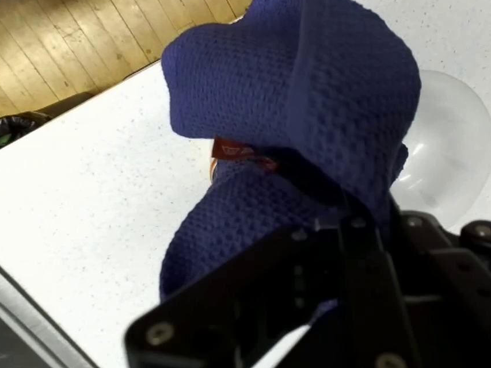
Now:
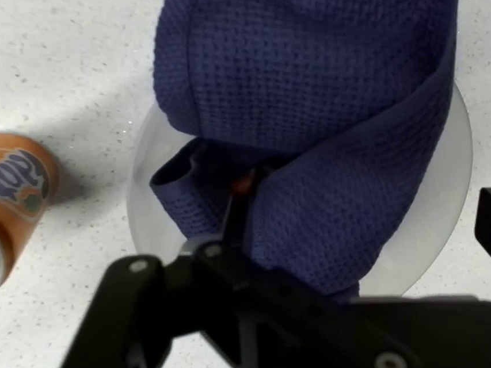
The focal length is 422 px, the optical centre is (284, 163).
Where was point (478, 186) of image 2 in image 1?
out of view
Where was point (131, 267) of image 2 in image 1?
on the gripper
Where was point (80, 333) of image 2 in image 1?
on the gripper
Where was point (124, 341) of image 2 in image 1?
on the gripper
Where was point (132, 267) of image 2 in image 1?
on the gripper
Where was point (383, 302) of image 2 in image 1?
on the gripper
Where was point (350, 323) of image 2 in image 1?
on the gripper
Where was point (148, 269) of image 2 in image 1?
on the gripper
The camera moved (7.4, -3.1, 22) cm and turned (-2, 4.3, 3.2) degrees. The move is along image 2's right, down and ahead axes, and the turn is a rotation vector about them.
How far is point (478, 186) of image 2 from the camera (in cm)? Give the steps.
Match in image 1: out of view, so can't triangulate
Depth by eye ~ 38.3 cm
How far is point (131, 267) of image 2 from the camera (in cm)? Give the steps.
Match in image 1: it moves with the camera, so can't triangulate
Depth by eye ~ 10.7 cm
